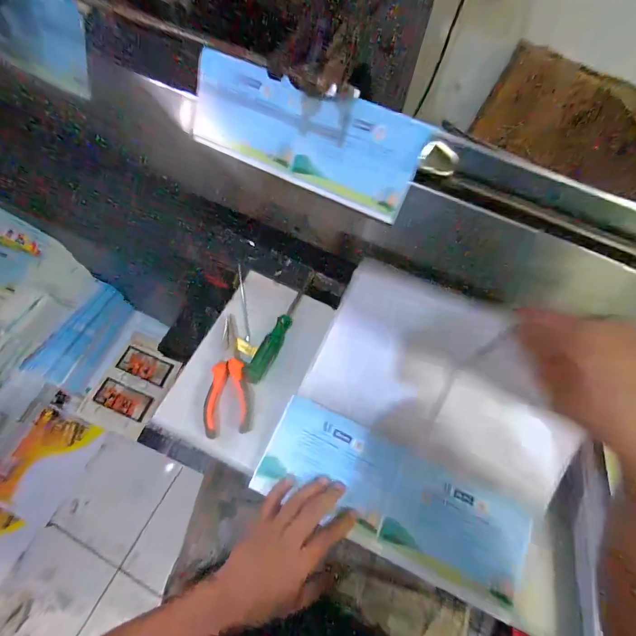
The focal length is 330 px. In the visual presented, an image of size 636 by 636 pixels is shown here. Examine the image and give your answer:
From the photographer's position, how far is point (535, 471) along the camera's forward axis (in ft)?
1.228

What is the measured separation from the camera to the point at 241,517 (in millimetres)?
435

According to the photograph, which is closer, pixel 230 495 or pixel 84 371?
pixel 230 495

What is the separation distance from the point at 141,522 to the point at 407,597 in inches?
32.36

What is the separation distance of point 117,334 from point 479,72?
48.38 inches

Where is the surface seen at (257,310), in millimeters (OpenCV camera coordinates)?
(-95, -11, 525)

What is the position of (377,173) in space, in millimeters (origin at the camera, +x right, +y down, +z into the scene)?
(75, -183, 424)

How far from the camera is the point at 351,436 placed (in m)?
0.409

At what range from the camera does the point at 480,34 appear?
2.405 feet

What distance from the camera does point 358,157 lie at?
0.425 metres

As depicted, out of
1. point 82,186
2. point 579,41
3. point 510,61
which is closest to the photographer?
point 579,41

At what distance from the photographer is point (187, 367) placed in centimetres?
44.7

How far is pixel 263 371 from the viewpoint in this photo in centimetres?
44.3

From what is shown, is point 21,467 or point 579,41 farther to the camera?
point 21,467

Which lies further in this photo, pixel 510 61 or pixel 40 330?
pixel 40 330

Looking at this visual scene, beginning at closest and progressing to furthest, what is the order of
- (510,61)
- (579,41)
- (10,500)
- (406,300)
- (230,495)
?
(406,300) → (230,495) → (579,41) → (510,61) → (10,500)

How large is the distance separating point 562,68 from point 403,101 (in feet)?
1.065

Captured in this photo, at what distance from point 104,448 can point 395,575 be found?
0.941 m

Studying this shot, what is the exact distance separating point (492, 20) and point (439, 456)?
882 millimetres

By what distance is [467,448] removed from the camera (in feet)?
1.294

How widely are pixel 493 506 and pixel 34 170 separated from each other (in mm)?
1083

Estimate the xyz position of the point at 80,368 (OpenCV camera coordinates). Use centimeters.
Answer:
(-72.2, 15.5, 101.8)

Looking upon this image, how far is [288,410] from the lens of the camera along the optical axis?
16.55 inches
